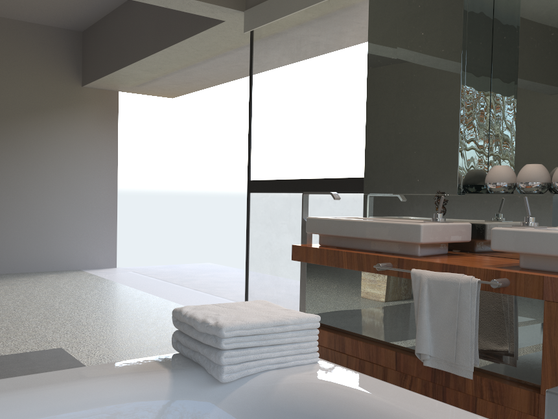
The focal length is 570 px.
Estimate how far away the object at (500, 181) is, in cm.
264.5
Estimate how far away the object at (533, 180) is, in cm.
251.8
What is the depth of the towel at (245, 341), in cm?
160.1
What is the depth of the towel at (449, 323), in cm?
215.8
